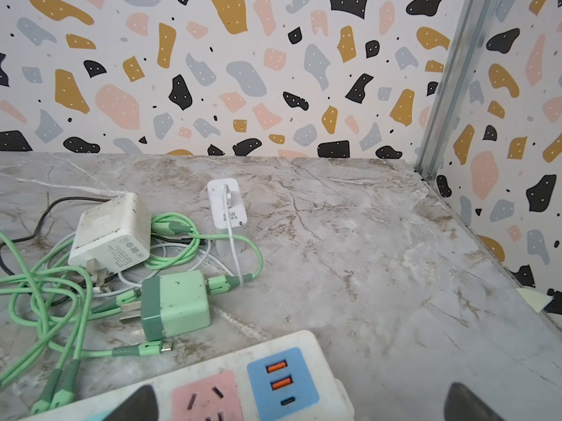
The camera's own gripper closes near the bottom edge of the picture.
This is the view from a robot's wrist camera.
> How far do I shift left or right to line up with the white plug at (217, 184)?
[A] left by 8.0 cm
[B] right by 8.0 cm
[A] left by 8.0 cm
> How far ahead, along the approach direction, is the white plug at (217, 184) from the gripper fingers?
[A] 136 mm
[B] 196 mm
[B] 196 mm
